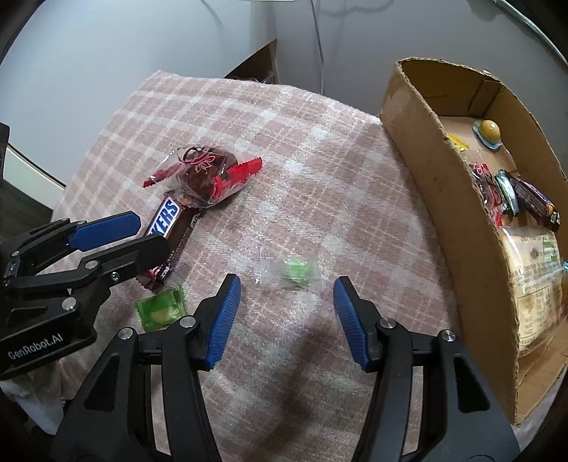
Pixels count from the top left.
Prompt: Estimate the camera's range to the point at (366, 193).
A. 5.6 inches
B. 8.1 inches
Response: A

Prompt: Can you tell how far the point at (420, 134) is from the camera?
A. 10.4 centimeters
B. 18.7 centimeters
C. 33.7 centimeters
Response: A

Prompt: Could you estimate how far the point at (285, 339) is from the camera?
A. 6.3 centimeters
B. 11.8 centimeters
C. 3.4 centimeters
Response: B

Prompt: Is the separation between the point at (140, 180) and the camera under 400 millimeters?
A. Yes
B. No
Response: A

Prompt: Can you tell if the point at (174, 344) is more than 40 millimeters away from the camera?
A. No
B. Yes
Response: B

